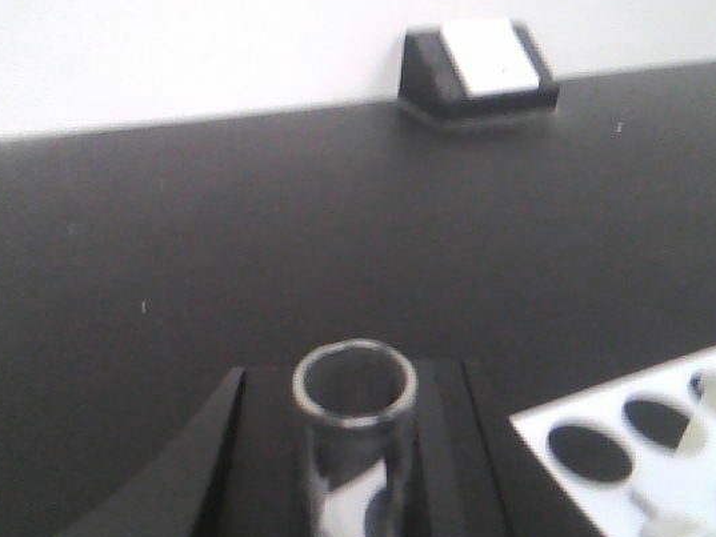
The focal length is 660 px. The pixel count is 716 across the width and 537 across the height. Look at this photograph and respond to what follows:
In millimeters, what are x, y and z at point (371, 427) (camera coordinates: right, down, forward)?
(2, 21, 86)

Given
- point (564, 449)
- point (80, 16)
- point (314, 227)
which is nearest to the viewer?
point (564, 449)

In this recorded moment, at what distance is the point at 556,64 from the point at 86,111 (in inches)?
21.50

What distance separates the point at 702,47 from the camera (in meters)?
0.90

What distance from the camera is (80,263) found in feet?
1.38

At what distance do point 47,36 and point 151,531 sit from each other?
0.57 m

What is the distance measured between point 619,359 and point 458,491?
321 mm

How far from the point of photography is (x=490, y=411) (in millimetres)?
99

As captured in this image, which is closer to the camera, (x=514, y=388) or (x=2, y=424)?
(x=2, y=424)

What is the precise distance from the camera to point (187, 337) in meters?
0.36

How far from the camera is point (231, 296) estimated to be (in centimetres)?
40.1

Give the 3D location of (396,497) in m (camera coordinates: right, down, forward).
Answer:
(0.005, 0.032, 0.092)

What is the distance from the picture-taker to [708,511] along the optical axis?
0.17 m

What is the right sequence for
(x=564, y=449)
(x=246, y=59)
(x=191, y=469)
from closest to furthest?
1. (x=191, y=469)
2. (x=564, y=449)
3. (x=246, y=59)

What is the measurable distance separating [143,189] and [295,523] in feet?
1.53

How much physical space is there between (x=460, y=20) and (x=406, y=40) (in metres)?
0.07

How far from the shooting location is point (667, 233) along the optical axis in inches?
19.75

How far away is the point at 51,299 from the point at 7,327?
0.098ft

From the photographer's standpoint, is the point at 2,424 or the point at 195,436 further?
the point at 2,424

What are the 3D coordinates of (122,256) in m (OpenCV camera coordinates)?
(-0.154, -0.008, 0.430)

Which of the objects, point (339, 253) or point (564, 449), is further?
point (339, 253)

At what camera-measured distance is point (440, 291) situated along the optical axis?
42.0 centimetres

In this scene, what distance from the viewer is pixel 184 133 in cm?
60.5
